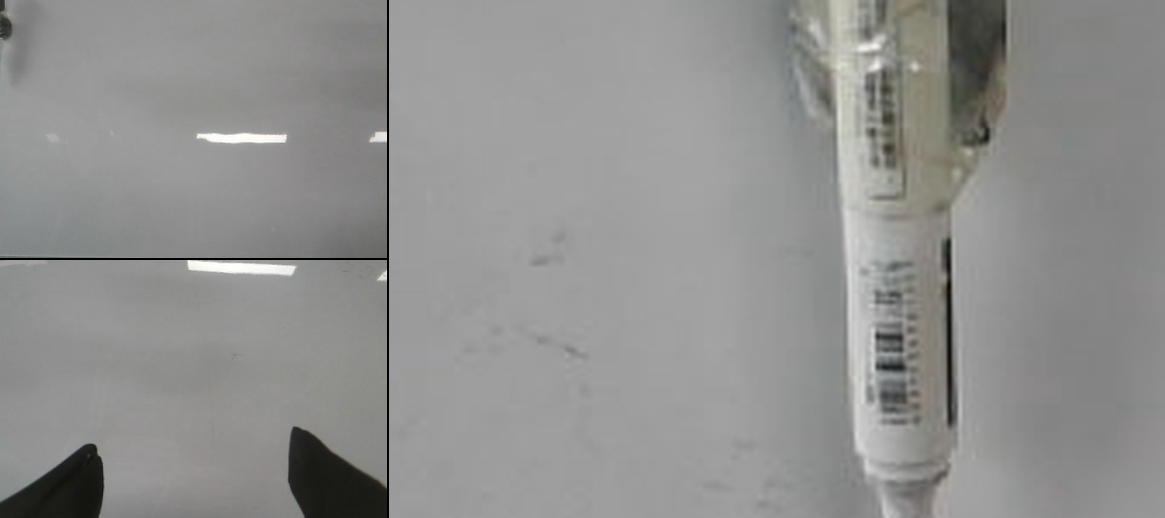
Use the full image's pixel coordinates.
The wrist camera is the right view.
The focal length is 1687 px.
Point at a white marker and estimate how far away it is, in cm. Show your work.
Position in the image: (901, 263)
Endpoints: (808, 105), (1001, 105)
Size in the image = 1001 - 808 = 193 px
Physical size ≈ 2.6 cm
Distance = focal length × physical size / size in the image = 1687 × 2.6 / 193 = 22.7 cm
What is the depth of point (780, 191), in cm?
24.5
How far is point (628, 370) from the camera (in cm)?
25.2
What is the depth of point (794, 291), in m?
0.250
